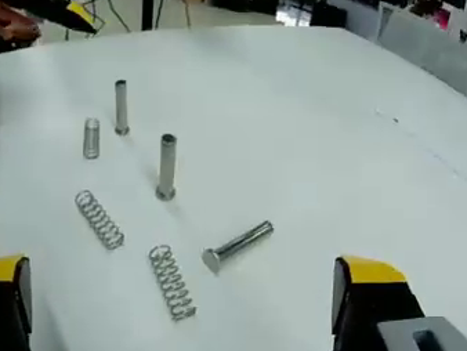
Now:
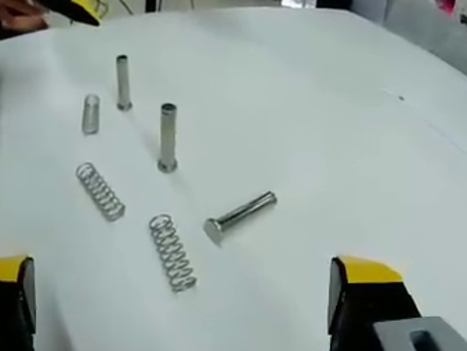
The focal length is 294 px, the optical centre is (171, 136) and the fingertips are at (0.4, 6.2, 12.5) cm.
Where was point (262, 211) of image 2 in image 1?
[259, 240]
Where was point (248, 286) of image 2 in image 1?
[245, 314]
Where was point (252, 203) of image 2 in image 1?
[249, 233]
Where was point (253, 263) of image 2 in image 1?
[250, 292]
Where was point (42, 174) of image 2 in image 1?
[41, 199]
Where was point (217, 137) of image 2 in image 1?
[215, 164]
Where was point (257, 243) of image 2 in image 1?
[255, 273]
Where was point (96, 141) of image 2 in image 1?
[95, 166]
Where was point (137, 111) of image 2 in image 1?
[134, 135]
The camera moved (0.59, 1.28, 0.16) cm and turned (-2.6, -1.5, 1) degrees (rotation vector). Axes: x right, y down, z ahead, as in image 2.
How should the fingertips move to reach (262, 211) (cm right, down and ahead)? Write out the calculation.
Match in image 1: (259, 240)
Lens distortion: too large to triangulate
Depth by eye ≈ 20.9 cm
Right of the camera ≈ 6.8 cm
Down from the camera ≈ 5.6 cm
From the fingertips = (right, down, depth) − fingertips = (6.8, 5.6, 20.9) − (0.4, 6.2, 12.5) = (6.4, -0.6, 8.4) cm
Would the fingertips close on that exact spot? no
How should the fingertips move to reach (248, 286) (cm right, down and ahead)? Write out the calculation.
Match in image 1: (245, 314)
Lens distortion: too large to triangulate
Depth by eye ≈ 16.0 cm
Right of the camera ≈ 4.7 cm
Down from the camera ≈ 9.3 cm
From the fingertips = (right, down, depth) − fingertips = (4.7, 9.3, 16.0) − (0.4, 6.2, 12.5) = (4.3, 3.1, 3.5) cm
Would the fingertips close on that exact spot? no
